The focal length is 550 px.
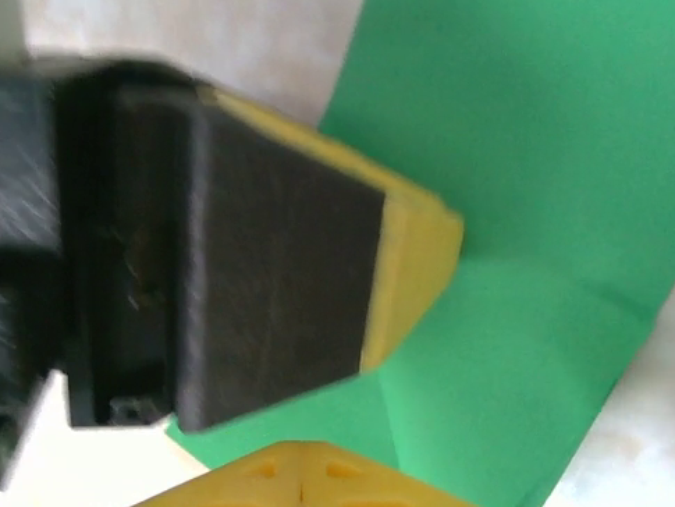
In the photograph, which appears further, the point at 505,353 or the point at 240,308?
the point at 505,353

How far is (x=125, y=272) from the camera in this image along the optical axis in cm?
8.4

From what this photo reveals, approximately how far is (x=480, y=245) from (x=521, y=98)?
3.4 centimetres

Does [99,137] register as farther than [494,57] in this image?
No

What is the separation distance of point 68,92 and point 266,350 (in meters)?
0.049

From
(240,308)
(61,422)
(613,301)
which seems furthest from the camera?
(61,422)

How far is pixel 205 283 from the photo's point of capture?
0.083 meters

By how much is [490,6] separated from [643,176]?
2.03 inches

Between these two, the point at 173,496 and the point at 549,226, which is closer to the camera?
the point at 173,496

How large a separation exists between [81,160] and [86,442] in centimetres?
20.6

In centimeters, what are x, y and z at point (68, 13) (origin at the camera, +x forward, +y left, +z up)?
(23.4, 11.8, 10.6)

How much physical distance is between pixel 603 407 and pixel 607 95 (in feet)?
0.213

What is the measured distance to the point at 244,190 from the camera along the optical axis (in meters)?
0.082

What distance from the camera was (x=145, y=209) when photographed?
83 mm

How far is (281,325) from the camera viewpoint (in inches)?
3.58

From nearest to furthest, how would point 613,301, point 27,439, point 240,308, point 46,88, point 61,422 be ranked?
point 46,88 → point 240,308 → point 613,301 → point 61,422 → point 27,439

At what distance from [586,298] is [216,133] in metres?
0.086

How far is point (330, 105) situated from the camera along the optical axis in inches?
6.12

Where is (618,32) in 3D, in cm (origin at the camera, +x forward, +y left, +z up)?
(11.5, -5.7, 4.5)

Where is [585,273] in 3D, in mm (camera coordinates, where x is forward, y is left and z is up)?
(120, -53, -4)

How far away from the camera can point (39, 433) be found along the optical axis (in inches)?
10.46

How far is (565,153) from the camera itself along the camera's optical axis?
0.397 feet

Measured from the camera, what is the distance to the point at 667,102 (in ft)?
0.362
